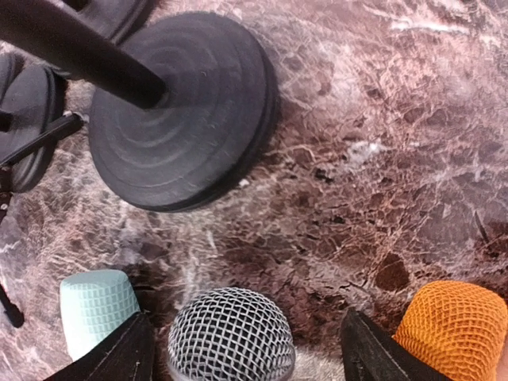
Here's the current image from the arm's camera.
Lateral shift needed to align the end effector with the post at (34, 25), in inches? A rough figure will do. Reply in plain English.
The horizontal offset in the image from the tool tip to the post at (34, 25) is 2 in left.
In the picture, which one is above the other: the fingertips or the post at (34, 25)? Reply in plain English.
In the picture, the post at (34, 25) is above the fingertips.
